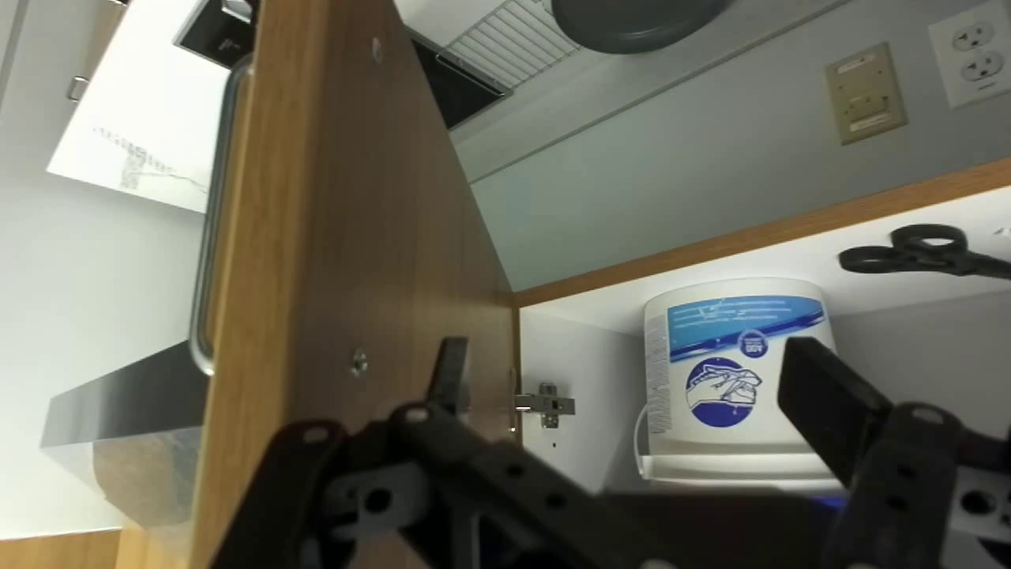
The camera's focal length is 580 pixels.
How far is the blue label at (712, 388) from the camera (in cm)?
43.5
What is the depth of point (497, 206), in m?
1.197
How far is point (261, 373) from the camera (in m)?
0.125
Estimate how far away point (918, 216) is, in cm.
35.5
